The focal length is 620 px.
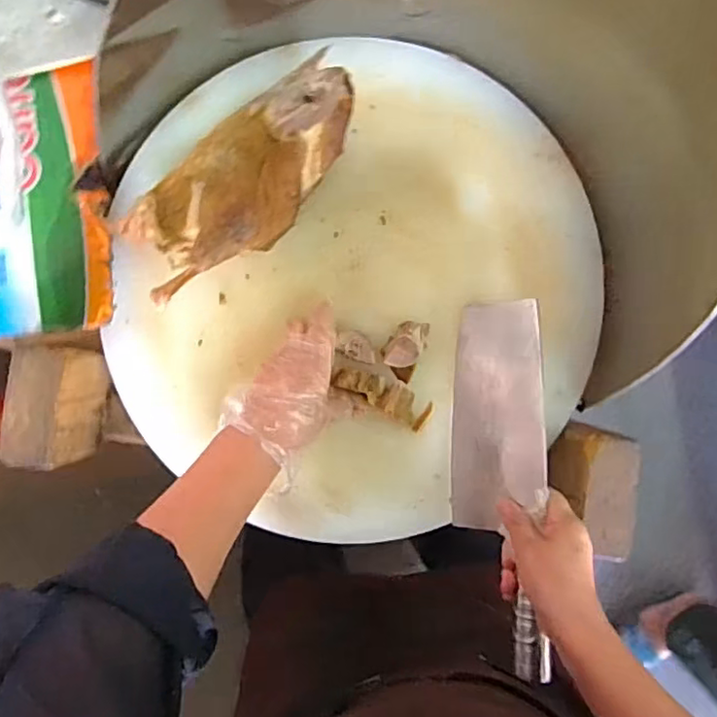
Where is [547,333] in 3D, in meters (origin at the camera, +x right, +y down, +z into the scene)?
(0.182, -0.024, 0.593)

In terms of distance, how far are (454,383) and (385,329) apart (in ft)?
0.276

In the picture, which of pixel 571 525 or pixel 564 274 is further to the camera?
pixel 564 274

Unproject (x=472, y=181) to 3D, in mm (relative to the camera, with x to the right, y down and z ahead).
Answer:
(109, -169, 588)

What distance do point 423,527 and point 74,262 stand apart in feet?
1.341

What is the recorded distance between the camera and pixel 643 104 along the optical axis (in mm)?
517

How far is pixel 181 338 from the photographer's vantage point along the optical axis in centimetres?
58.9

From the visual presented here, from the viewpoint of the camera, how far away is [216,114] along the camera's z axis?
596 mm

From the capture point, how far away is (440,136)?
1.927 ft

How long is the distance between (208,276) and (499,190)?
11.37 inches

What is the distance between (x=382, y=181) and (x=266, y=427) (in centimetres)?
26.8

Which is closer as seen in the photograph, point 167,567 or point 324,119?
point 167,567

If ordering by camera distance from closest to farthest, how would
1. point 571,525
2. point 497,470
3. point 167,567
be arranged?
point 167,567, point 571,525, point 497,470

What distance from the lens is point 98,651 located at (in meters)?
0.322

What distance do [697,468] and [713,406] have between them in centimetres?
14.9

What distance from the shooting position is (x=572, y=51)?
531 mm

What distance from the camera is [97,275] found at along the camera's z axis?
565 millimetres

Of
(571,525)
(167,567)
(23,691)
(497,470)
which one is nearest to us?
(23,691)

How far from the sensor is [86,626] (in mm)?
330

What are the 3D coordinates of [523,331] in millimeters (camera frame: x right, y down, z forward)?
(145, -24, 544)

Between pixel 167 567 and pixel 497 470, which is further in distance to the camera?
pixel 497 470

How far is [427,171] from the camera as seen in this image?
59.0 cm

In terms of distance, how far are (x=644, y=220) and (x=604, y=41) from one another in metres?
0.158
